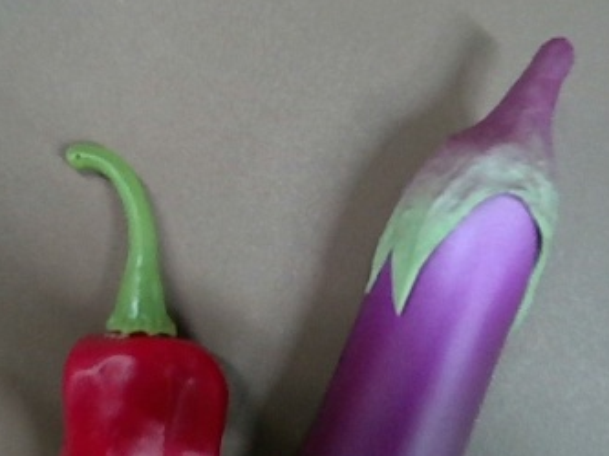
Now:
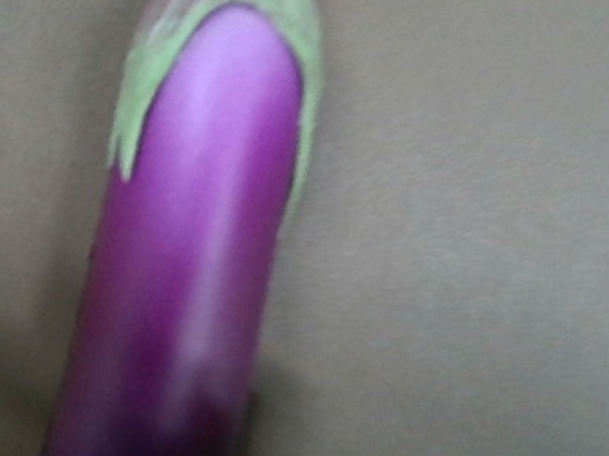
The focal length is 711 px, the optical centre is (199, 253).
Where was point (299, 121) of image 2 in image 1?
[528, 280]
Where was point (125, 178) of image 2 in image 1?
[397, 312]
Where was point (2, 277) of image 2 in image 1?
[246, 358]
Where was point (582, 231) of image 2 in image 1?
out of view
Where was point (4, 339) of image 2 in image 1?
[240, 408]
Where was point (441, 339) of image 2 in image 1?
[584, 446]
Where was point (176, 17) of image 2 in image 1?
[456, 198]
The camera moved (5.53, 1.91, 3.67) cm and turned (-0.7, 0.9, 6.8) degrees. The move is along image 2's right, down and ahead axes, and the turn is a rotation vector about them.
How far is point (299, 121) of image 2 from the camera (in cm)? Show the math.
In image 1: (528, 280)
Lens distortion: small
With the camera's turn undone = (528, 280) rotated by (0.7, -0.9, -6.8) degrees = (515, 233)
Disparity in x = 515 − 299 = 216 px
Pixels from centre = 515 − 199 = 316 px
Depth = (focal length × move right − pixels from centre × move ahead) ÷ disparity = (711 × 5.53 − 316 × 3.67) ÷ 216 = (3931.83 − 1159.72) ÷ 216 = 2772.11 ÷ 216 = 12.8 cm
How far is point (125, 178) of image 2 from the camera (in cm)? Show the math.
In image 1: (397, 312)
Lens distortion: small
With the camera's turn undone = (397, 312) rotated by (0.7, -0.9, -6.8) degrees = (390, 280)
Disparity in x = 390 − 125 = 265 px
Pixels from centre = 390 − 199 = 191 px
Depth = (focal length × move right − pixels from centre × move ahead) ÷ disparity = (711 × 5.53 − 191 × 3.67) ÷ 265 = (3931.83 − 700.97) ÷ 265 = 3230.86 ÷ 265 = 12.2 cm
